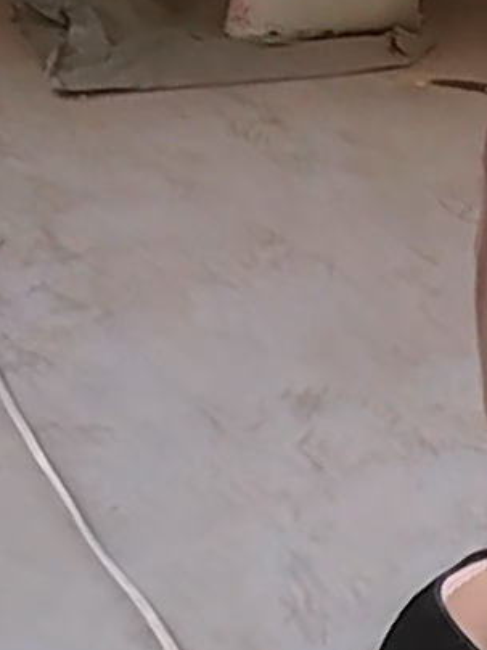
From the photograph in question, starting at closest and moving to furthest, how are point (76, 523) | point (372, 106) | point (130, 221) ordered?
point (76, 523) → point (130, 221) → point (372, 106)

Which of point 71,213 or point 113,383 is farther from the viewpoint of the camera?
point 71,213

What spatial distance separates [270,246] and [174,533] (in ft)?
1.527

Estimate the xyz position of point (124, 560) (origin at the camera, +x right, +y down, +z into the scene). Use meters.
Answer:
(-0.099, 0.198, 0.783)

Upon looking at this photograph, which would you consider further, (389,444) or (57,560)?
(389,444)

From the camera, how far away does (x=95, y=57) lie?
1464 millimetres

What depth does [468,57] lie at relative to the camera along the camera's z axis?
1791mm

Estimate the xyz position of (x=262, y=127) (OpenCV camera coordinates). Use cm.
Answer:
(3.0, -30.5, 141.4)

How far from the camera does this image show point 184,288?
3.535 ft

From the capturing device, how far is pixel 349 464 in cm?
87.9

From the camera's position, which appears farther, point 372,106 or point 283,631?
point 372,106

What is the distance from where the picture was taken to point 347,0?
1.661 meters

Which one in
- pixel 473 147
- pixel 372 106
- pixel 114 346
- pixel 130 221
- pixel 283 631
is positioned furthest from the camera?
pixel 372 106

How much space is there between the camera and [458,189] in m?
1.288

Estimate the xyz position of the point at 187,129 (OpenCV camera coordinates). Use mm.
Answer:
(-86, -303, 1428)

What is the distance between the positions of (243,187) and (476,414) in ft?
1.667

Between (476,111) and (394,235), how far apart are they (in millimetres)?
406

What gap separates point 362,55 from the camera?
1.644m

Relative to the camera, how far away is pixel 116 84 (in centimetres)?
146.1

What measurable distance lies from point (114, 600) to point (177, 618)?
0.057m

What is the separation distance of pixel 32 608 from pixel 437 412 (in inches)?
17.23

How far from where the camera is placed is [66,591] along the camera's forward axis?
0.759m

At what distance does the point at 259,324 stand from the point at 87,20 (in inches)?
28.16
